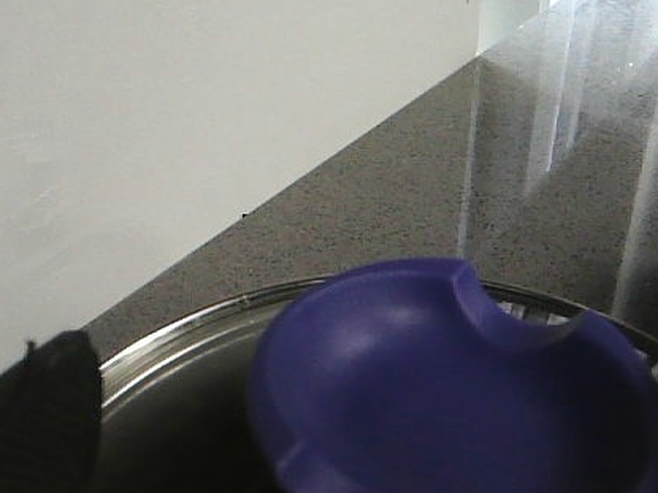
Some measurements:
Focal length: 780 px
Checking the point at (424, 18) against the point at (235, 68), the farther from the camera turns out to be the point at (424, 18).
Between the point at (374, 385) and the point at (322, 148), the distance is 17.0 inches.
From the viewpoint of this photo, the point at (374, 385) is 5.3 inches away.
The real-world distance between the point at (187, 206) and the point at (235, 68) is approximately 3.3 inches.
In the comparison between the point at (531, 138) and the point at (187, 206), the closer to the camera is the point at (187, 206).
